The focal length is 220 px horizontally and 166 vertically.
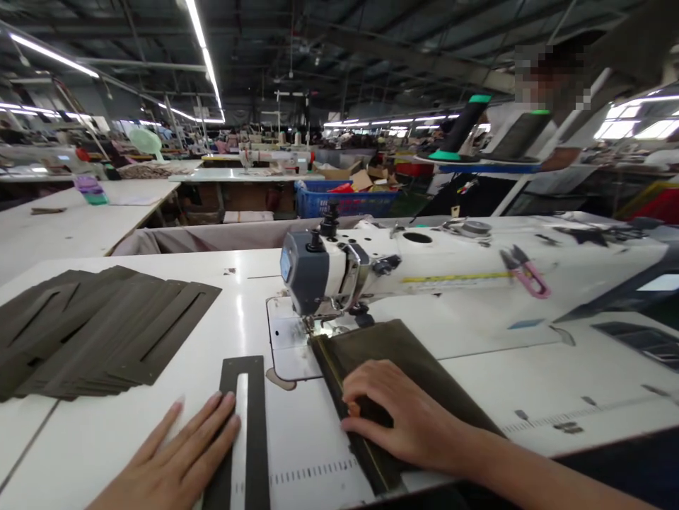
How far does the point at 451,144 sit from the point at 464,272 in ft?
1.28

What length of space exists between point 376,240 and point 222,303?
315 millimetres

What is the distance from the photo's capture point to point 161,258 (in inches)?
19.07

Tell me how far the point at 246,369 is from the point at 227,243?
2.397 feet

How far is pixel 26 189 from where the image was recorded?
1.10 metres

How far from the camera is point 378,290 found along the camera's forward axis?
25.5 centimetres

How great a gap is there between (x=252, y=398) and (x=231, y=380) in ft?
0.13

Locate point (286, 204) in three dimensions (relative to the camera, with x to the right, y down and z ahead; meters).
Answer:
(-0.538, -0.686, 2.174)

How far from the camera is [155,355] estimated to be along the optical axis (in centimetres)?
25.7

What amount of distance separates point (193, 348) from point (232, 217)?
4.550 feet

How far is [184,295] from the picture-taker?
353mm

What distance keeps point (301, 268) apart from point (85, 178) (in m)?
1.34

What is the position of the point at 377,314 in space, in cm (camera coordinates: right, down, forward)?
(6.6, 14.3, 42.4)

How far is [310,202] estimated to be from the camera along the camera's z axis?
142.7 cm

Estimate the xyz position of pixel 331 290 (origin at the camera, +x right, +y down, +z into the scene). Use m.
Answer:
(-0.009, 0.050, 0.233)

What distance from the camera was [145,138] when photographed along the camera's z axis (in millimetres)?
1847

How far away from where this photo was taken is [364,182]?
5.074 feet

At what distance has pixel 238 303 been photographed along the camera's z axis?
1.239ft
